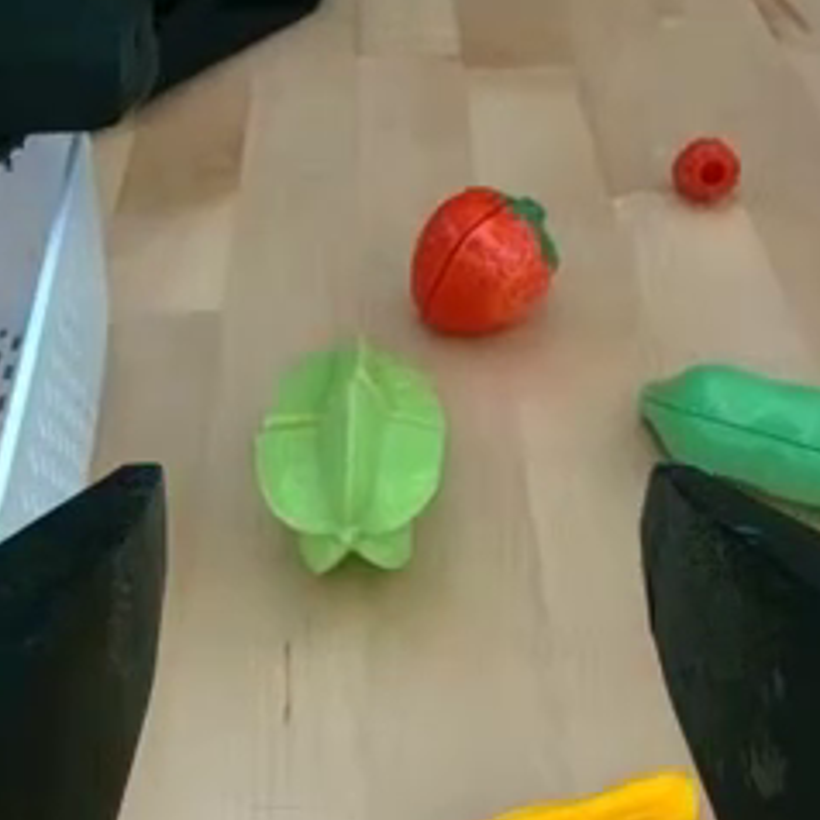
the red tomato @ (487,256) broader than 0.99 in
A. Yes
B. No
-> A. Yes
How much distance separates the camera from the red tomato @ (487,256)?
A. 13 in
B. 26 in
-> A. 13 in
